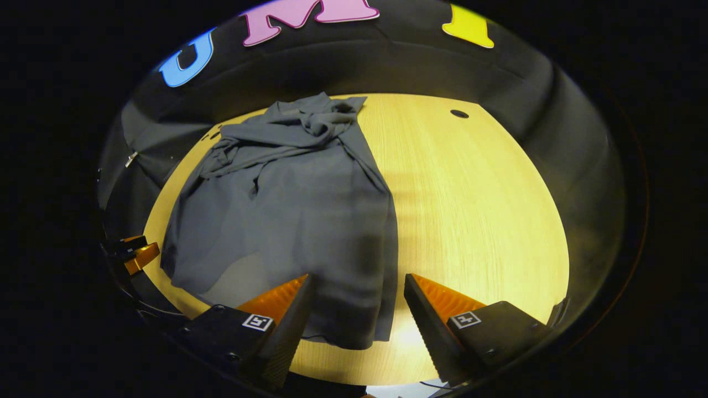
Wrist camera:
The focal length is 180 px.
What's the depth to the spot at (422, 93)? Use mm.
That's 444 millimeters.

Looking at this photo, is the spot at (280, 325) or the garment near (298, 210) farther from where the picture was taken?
the garment near (298, 210)

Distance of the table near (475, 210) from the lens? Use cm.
That's 21.0 centimeters.

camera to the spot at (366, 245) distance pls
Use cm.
About 19.5 centimeters.

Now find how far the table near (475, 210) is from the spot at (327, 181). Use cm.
About 22.2 centimeters.

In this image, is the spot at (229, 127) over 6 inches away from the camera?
yes

